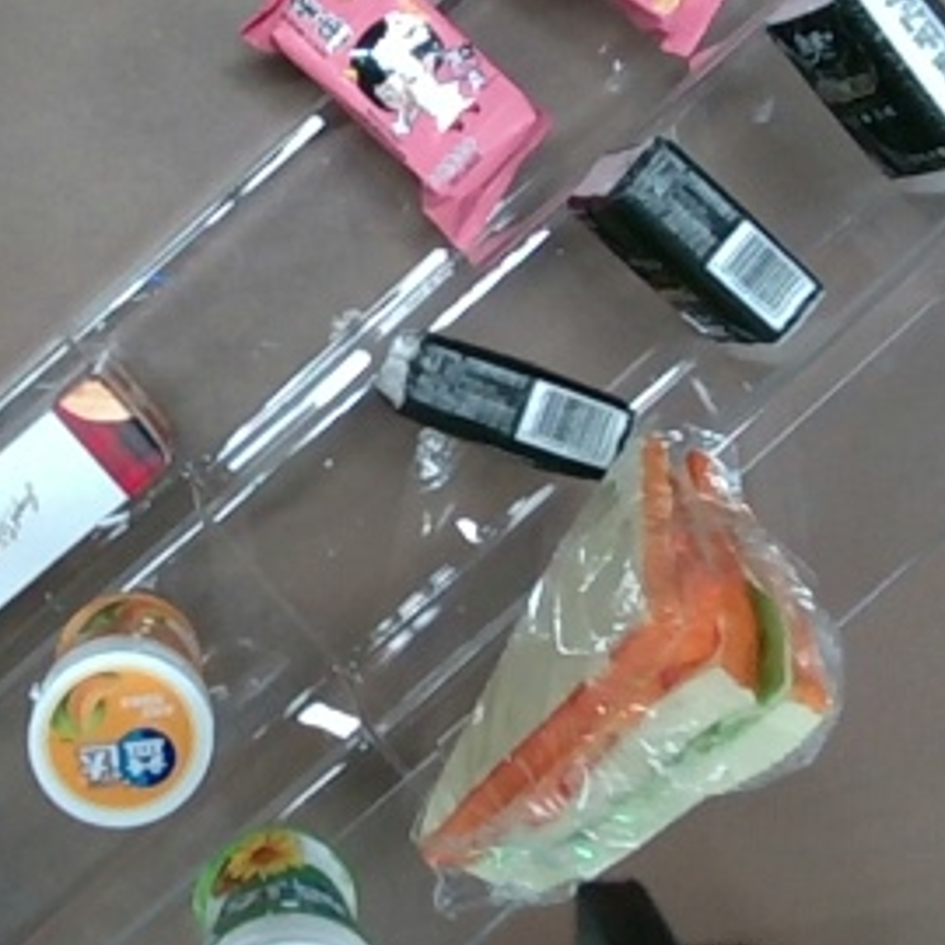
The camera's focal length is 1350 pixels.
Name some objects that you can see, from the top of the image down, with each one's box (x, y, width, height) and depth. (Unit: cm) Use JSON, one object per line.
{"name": "small black box", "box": [570, 136, 252, 207], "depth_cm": 42.2}
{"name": "small black box", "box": [378, 332, 256, 148], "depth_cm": 42.2}
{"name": "plastic-wrapped sandwich", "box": [416, 430, 424, 473], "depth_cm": 33.2}

